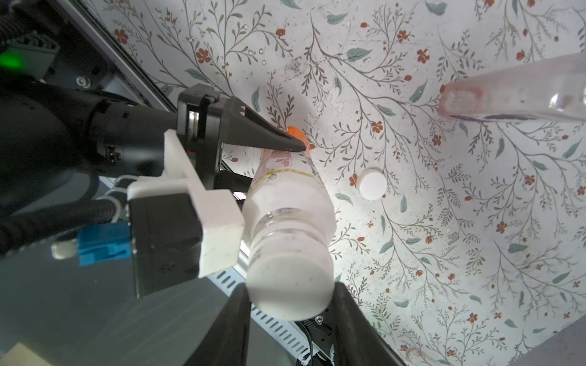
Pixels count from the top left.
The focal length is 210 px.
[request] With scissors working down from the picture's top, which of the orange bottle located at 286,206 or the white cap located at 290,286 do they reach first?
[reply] the orange bottle
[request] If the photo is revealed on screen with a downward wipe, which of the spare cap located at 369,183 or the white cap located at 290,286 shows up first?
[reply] the spare cap
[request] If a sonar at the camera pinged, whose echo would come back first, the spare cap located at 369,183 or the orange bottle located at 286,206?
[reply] the orange bottle
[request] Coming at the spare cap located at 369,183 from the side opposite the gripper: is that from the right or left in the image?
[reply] right
